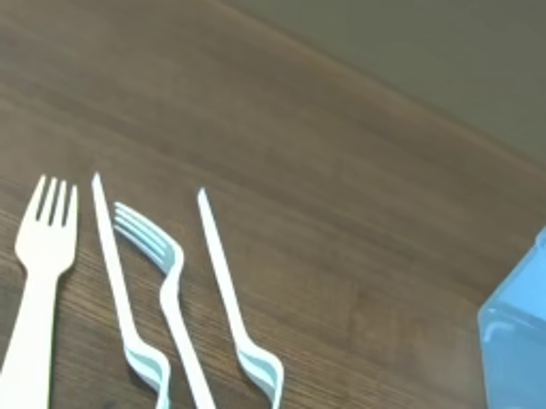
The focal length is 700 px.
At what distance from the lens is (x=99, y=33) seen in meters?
0.470

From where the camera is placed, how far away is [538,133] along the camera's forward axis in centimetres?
62.0

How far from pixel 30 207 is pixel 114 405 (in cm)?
10.8

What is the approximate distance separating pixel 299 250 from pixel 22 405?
0.606 feet

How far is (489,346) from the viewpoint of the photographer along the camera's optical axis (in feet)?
1.313

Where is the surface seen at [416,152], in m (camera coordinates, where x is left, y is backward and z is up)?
(-0.115, -0.552, 0.042)

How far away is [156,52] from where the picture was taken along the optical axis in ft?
1.595

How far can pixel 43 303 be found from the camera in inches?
11.42

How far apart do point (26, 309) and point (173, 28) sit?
11.65 inches

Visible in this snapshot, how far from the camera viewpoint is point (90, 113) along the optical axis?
1.319 feet

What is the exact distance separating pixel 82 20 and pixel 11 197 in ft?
0.618

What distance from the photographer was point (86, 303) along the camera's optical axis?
304 mm

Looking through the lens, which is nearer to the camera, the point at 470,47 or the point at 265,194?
the point at 265,194

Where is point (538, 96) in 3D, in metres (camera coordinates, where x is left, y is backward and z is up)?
(-0.232, -0.600, 0.094)

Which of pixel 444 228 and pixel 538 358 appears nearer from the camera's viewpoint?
pixel 538 358

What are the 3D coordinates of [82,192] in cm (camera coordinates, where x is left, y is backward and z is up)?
(9.7, -35.3, 0.6)

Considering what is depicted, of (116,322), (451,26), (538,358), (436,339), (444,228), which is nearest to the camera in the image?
(116,322)

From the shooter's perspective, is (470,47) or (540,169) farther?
(540,169)

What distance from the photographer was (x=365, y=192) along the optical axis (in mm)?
473

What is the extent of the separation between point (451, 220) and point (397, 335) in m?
0.146

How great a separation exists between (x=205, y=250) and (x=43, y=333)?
0.105 m

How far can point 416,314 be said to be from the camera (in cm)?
40.2

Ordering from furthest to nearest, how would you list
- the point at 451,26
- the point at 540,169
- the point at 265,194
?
the point at 540,169
the point at 451,26
the point at 265,194
